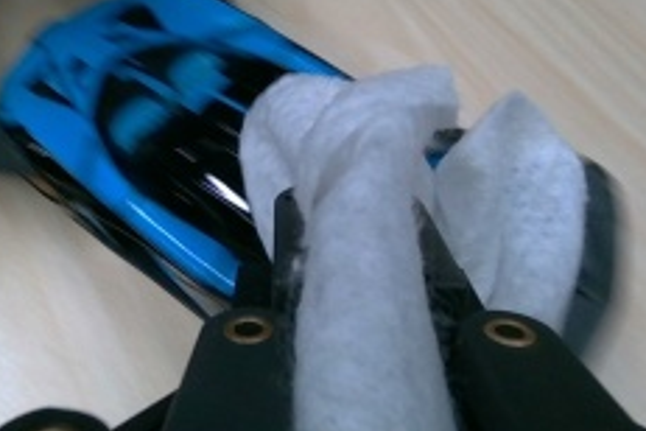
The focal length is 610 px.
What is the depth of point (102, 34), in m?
0.16
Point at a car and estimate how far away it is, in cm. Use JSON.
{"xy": [135, 82], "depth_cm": 14.6}
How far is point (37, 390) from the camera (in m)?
0.13
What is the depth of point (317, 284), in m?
0.08
